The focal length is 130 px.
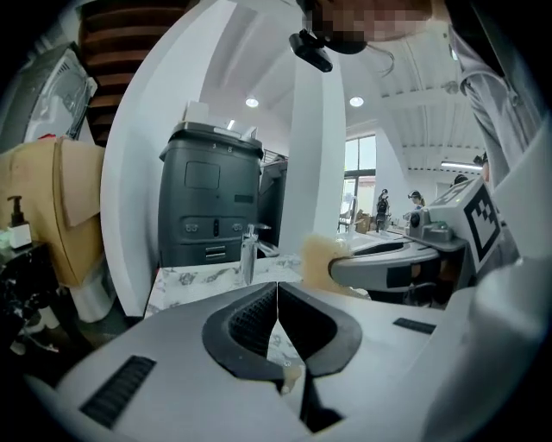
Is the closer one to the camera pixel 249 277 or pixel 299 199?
pixel 249 277

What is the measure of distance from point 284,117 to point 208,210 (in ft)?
15.762

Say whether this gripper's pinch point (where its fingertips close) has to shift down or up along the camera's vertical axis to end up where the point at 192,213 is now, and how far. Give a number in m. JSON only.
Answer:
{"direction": "up", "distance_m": 0.081}

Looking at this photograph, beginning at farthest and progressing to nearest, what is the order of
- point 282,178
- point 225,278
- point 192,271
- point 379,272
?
point 282,178 > point 225,278 > point 192,271 > point 379,272

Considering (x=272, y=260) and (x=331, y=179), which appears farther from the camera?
(x=331, y=179)

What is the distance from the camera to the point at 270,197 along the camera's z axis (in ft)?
3.628

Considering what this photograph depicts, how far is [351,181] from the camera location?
4853mm

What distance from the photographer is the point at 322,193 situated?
22.30 inches

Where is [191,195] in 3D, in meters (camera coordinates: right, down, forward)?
(-0.391, -0.113, 0.552)

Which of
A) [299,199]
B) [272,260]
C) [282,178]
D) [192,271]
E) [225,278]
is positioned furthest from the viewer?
[282,178]

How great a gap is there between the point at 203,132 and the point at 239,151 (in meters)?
0.211

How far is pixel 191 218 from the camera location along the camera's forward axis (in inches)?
22.28

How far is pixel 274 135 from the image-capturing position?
4.028 m

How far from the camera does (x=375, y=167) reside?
389.7 cm

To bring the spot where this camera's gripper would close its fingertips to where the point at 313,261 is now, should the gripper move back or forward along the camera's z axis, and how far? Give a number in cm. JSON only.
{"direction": "forward", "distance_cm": 4.6}

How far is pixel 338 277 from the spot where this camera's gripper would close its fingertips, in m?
0.060

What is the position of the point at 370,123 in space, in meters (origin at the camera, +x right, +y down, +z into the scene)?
(3.563, -3.551, 3.526)

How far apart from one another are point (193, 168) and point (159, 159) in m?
0.478

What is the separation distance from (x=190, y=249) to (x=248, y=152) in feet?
1.993

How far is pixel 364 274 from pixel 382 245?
0.079 metres

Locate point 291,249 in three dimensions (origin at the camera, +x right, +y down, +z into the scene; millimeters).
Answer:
(95, 162, 692)

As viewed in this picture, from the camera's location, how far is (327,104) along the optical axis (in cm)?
50.9

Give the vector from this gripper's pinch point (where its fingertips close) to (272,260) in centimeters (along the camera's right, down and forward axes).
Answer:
(-1.6, 9.5, 34.8)

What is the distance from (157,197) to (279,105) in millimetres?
4853

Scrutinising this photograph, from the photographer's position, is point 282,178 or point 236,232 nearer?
point 236,232

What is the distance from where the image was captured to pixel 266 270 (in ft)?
1.397

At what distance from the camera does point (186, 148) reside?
505 mm
